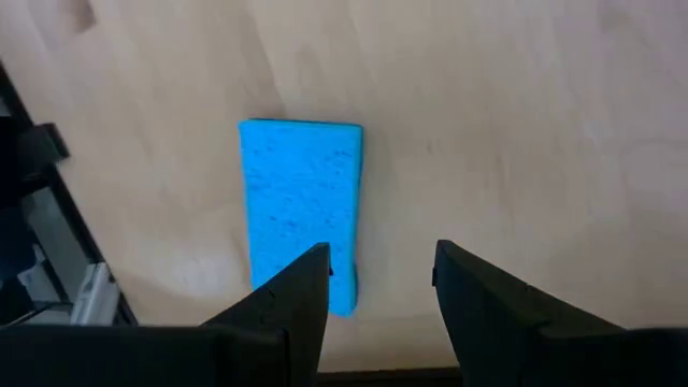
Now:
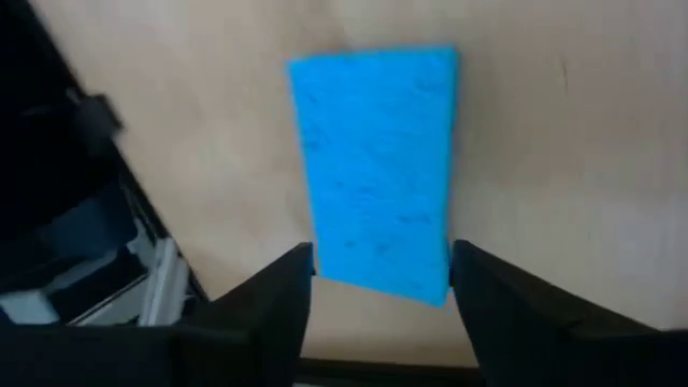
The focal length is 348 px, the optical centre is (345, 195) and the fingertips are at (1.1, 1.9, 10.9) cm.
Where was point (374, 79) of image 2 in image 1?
[304, 143]
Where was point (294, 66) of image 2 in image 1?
[243, 124]
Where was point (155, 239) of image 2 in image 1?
[85, 263]
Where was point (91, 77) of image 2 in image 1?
[40, 110]
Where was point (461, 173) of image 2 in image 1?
[363, 218]
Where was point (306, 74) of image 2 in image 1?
[253, 131]
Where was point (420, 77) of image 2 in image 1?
[336, 144]
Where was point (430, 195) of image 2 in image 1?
[342, 230]
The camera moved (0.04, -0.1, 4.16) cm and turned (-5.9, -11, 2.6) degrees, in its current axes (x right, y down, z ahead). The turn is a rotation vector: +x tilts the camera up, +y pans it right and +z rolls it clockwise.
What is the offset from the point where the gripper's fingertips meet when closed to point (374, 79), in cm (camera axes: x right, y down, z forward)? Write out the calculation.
In image 1: (304, 143)
Lens distortion: small
Corrected for the turn = (304, 143) rotated by (5.9, 11, -2.6) degrees = (368, 106)
Parallax in y = 106 - 79 = 27 px
Pixels from centre = 106 - 195 = -89 px
Depth = (focal length * move down - pixels from centre * move ahead) / parallax = (348 * (-0.1) - (-89) * 4.16) / 27 = (-34.8 - (-370.24)) / 27 = 335.44 / 27 = 12.4 cm
Right of the camera = (x - centre x) * depth / focal length = (374 - 345) * 12.4 / 348 = 1.0 cm
Down from the camera = (y - centre y) * depth / focal length = (79 - 195) * 12.4 / 348 = -4.1 cm
Offset = (right, down, depth) - fingertips = (1.0, -4.1, 12.4) - (1.1, 1.9, 10.9) = (-0.1, -6.0, 1.5) cm
If I closed now, would that point be between the fingertips? no
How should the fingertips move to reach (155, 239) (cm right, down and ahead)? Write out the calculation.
In image 1: (85, 263)
Lens distortion: small
Corrected for the turn = (85, 263) rotated by (5.9, 11, -2.6) degrees = (182, 230)
Parallax in x = 182 - 155 = 27 px
Pixels from centre = 182 - 345 = -163 px
Depth = (focal length * move right - pixels from centre * move ahead) / parallax = (348 * 0.04 - (-163) * 4.16) / 27 = (13.92 - (-678.08)) / 27 = 692 / 27 = 25.6 cm
Right of the camera = (x - centre x) * depth / focal length = (155 - 345) * 25.6 / 348 = -14.0 cm
Down from the camera = (y - centre y) * depth / focal length = (239 - 195) * 25.6 / 348 = 3.2 cm
Offset = (right, down, depth) - fingertips = (-14.0, 3.2, 25.6) - (1.1, 1.9, 10.9) = (-15.1, 1.3, 14.7) cm
If I closed now, would that point be between the fingertips? no
